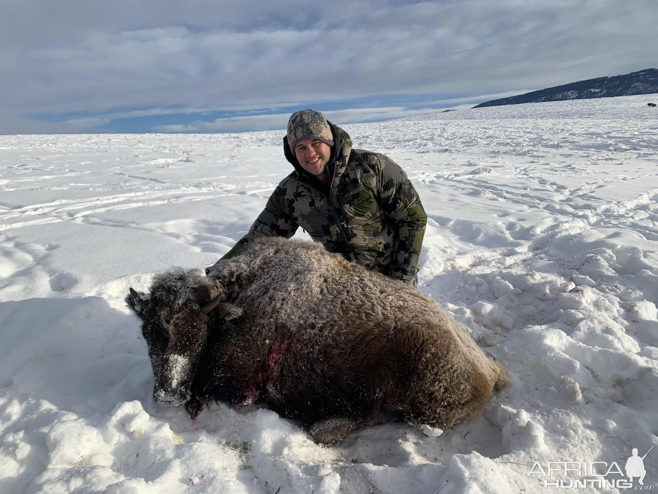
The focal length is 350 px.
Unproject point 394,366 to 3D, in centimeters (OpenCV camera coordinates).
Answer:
(47, 86, 255)

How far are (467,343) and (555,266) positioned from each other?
2.67m

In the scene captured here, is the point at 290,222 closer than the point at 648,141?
Yes

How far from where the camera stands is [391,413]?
2.74 metres

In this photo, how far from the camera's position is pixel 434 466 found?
219 centimetres

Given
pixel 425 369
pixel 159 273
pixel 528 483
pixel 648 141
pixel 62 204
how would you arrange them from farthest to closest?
pixel 648 141, pixel 62 204, pixel 159 273, pixel 425 369, pixel 528 483

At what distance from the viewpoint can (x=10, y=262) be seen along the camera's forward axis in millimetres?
4824

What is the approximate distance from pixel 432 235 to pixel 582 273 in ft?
7.70

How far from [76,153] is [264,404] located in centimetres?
1853

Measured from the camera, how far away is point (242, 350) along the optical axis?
2.75 m

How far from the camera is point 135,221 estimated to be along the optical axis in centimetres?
662

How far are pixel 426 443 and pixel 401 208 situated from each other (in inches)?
85.7

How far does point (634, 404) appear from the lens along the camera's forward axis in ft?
8.35

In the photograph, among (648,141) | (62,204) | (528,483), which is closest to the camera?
(528,483)

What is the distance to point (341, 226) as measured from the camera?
3.71 meters

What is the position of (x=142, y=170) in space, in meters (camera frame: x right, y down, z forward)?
(-6.37, -2.61, 11.97)

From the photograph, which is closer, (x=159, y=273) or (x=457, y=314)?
(x=159, y=273)

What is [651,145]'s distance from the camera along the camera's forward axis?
1377 cm

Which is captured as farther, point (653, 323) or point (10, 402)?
point (653, 323)

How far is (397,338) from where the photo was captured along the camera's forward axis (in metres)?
2.57

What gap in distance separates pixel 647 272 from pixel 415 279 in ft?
8.64

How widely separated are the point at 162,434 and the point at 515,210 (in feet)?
23.6

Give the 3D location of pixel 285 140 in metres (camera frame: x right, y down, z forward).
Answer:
(-0.47, -1.14, 3.76)
